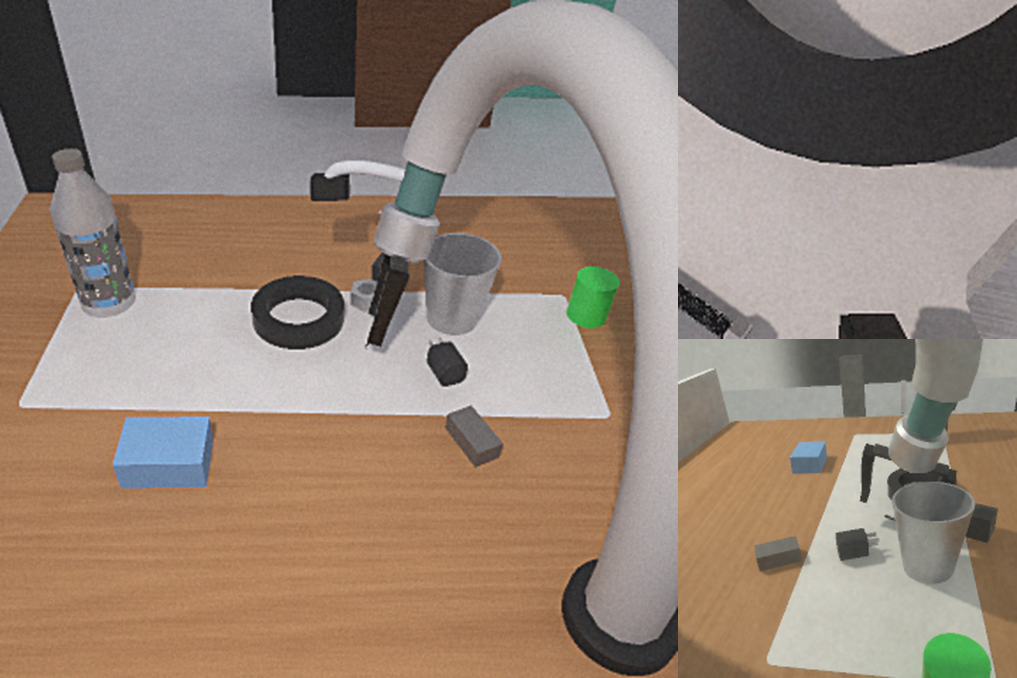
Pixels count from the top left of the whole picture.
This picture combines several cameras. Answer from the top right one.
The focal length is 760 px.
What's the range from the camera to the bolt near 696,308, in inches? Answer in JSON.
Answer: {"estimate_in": 6.5}
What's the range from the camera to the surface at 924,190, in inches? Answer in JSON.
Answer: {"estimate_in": 6.3}
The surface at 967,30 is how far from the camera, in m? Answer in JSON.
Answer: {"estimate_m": 0.154}
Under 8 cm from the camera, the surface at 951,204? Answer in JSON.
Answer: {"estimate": false}
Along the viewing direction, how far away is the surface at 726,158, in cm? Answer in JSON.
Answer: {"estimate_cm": 16.5}
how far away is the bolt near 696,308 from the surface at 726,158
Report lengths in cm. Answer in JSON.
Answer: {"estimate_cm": 3.3}
